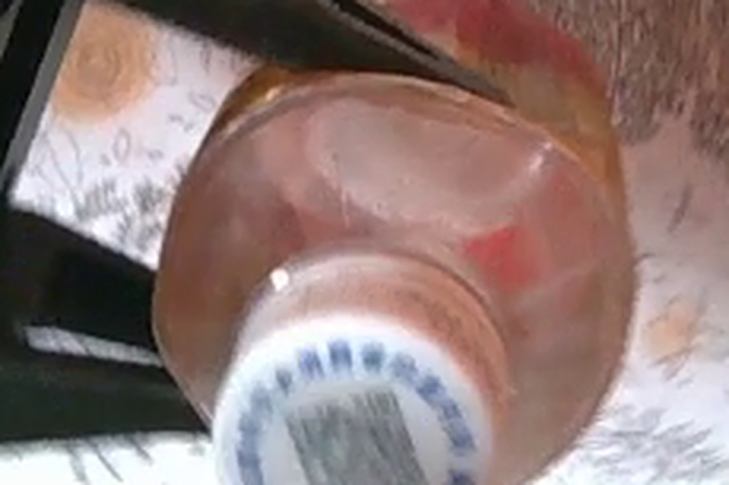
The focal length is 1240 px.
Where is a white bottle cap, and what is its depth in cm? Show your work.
Position in the image: (369, 366)
Opposite edges: (221, 400), (495, 429)
Span in pixels = √((495 − 221)² + (429 − 400)²) = 276 px
Actual span ≈ 2.7 cm
Depth = focal length × actual span ÷ span in pixels = 1240 × 2.7 ÷ 276 = 12.1 cm
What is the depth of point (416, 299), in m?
0.12
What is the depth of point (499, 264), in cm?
15.6
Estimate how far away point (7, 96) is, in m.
0.20
